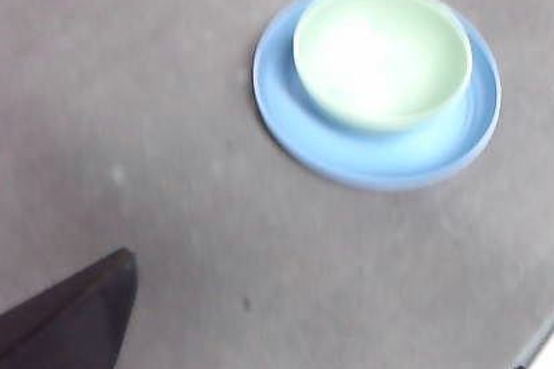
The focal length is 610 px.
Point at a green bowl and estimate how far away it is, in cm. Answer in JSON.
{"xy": [382, 51], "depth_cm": 52.1}
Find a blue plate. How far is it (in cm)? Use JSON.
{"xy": [417, 156], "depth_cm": 47.0}
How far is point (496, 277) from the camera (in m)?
0.432
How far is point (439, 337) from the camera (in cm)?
40.5
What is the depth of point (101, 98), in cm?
47.6
